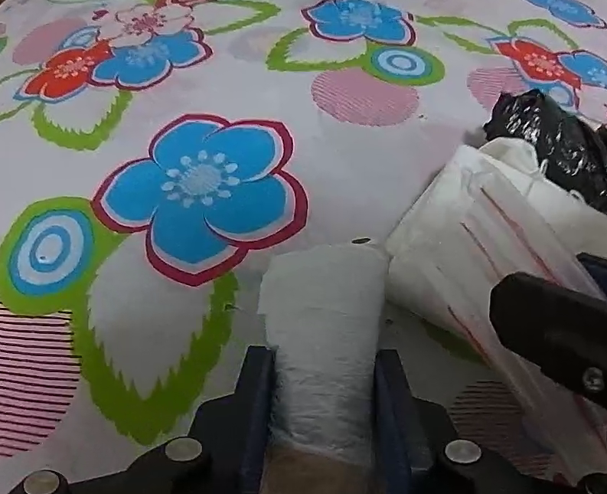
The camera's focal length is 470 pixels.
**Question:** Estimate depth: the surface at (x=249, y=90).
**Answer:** The camera is 9.0 in from the surface at (x=249, y=90).

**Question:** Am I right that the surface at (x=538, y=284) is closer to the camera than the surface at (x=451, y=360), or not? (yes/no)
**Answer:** Yes.

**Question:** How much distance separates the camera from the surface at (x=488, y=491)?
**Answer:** The camera is 2.5 in from the surface at (x=488, y=491).

